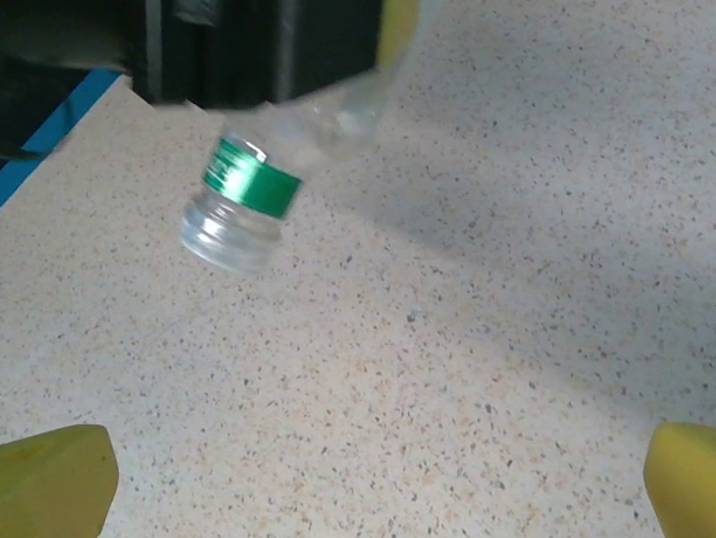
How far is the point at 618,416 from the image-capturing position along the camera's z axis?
0.869 ft

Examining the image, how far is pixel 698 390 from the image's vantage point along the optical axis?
0.257 m

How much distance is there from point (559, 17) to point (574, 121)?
107 mm

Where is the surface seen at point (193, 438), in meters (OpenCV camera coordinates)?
(-0.104, 0.107, 0.344)

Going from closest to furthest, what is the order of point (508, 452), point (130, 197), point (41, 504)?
point (41, 504) → point (508, 452) → point (130, 197)

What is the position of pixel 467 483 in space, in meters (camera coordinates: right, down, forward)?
(0.056, 0.110, 0.276)

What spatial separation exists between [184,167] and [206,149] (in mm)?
25

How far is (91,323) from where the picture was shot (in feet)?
1.393

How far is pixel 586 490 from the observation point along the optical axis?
0.838 feet

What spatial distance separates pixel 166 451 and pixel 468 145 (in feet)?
0.941

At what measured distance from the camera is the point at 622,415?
0.868 feet

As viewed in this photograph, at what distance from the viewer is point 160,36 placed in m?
0.136

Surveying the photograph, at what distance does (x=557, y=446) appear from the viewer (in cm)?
26.9

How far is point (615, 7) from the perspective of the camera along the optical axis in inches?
15.20

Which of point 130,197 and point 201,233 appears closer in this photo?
point 201,233

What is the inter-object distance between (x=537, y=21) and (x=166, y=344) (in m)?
0.372

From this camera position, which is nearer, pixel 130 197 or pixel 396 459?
pixel 396 459

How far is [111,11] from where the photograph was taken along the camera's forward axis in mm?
146

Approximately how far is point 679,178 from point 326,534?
0.285m

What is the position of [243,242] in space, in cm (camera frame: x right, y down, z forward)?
(-4.6, -1.0, 21.4)

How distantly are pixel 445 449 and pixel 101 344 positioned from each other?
0.896 feet

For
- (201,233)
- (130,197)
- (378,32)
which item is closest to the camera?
(378,32)

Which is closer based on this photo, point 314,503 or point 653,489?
point 653,489
